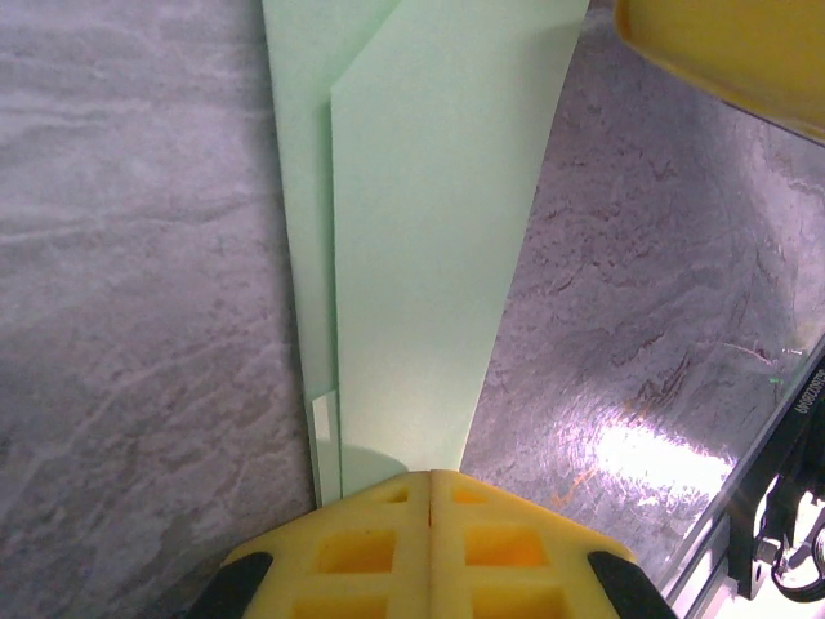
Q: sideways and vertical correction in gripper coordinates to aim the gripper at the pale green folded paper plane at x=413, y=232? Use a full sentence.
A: The gripper should go 0.002 metres to the left and 0.048 metres up.
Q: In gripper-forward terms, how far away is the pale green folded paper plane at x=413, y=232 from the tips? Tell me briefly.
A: 0.008 metres ahead.
